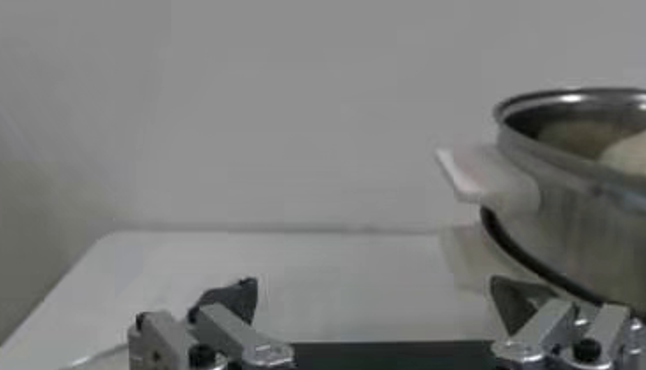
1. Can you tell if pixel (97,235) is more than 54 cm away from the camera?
Yes
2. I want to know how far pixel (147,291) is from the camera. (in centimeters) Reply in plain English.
From the lens, pixel (147,291) is about 59.2 cm away.
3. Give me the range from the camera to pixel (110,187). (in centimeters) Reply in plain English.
From where the picture was taken, pixel (110,187) is about 72.8 cm away.
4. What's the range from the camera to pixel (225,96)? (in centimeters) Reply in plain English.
From where the picture was taken, pixel (225,96) is about 68.5 cm away.
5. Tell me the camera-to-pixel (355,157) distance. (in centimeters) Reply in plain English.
From the viewpoint of this photo, pixel (355,157) is 70.6 cm away.
